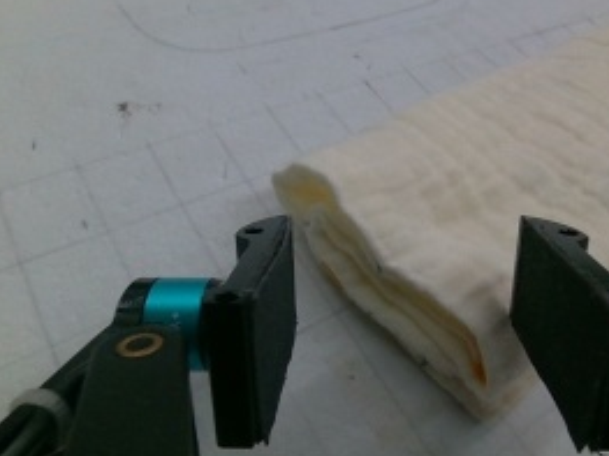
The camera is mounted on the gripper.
Compare the spot at (237, 65) with the towel at pixel (582, 151): which one is closer to the camera?
The towel at pixel (582, 151).
What is the depth value of the spot at (519, 403)? No need to be exact.
12 cm.
Is the spot at (397, 302) or the spot at (274, 82) the nearer one?
The spot at (397, 302).
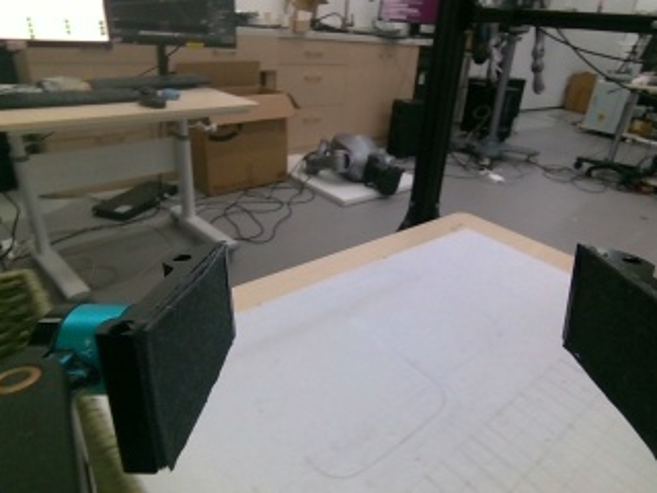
Compare the spot at (101, 33) with the white mat at pixel (403, 339): which one is closer to the camera?
The white mat at pixel (403, 339).
What is the depth value of the spot at (136, 173)? No need to be exact.
190 cm.
Is the spot at (304, 339) or the spot at (337, 40) the nearer one?
The spot at (304, 339).
